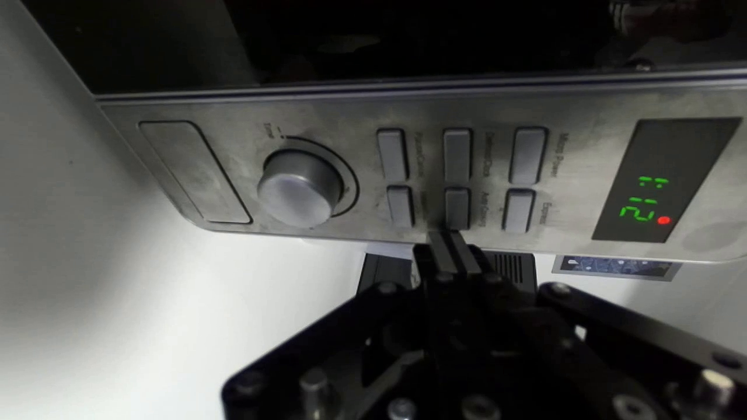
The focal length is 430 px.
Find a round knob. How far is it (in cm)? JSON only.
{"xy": [299, 188], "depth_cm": 14.9}
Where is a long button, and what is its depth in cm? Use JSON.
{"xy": [530, 137], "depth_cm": 12.6}
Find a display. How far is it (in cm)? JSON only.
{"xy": [675, 147], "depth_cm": 12.0}
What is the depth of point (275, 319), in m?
0.326
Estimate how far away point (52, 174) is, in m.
0.153
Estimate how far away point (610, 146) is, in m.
0.123
